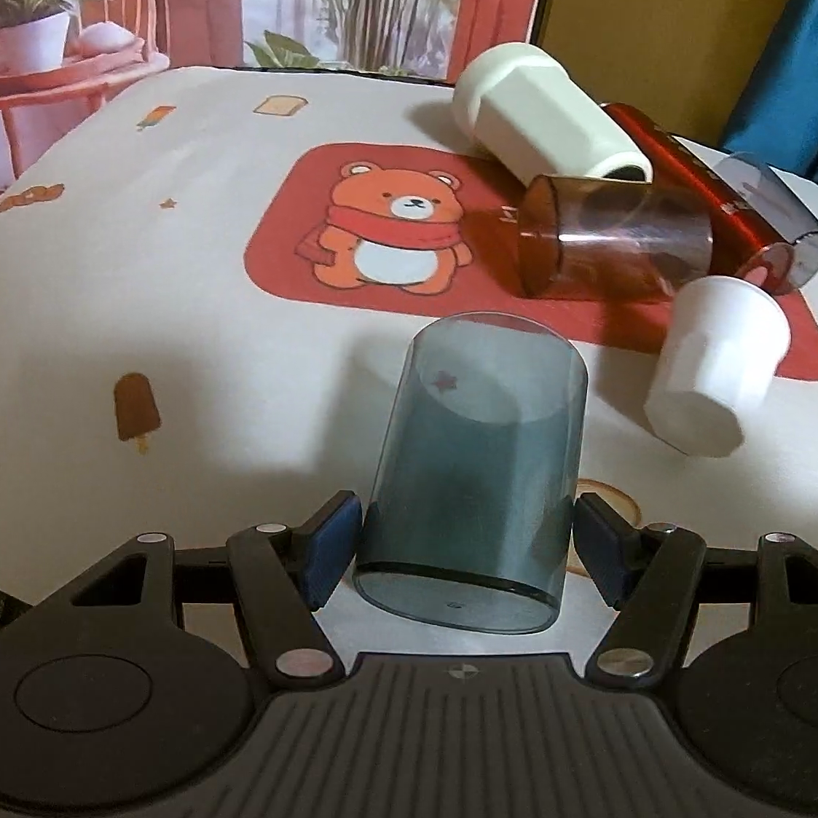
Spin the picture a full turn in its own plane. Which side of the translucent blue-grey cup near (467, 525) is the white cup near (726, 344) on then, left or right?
right
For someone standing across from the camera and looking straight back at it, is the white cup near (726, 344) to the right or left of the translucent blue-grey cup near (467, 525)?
left
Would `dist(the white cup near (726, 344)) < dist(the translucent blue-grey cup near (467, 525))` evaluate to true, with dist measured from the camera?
no
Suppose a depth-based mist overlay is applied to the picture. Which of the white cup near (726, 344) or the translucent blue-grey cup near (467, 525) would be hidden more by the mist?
the white cup
